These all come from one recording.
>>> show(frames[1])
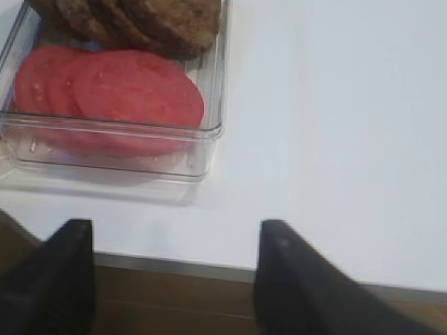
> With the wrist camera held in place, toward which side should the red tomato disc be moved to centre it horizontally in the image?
Right
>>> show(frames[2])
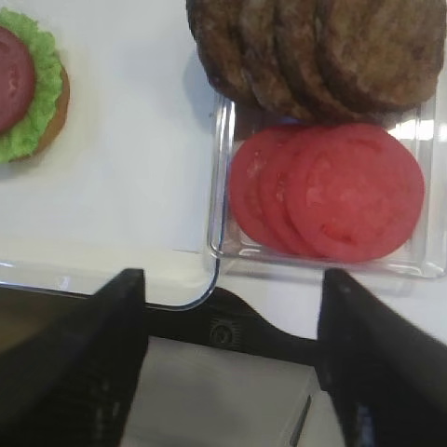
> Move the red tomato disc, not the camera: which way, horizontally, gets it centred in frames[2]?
Left
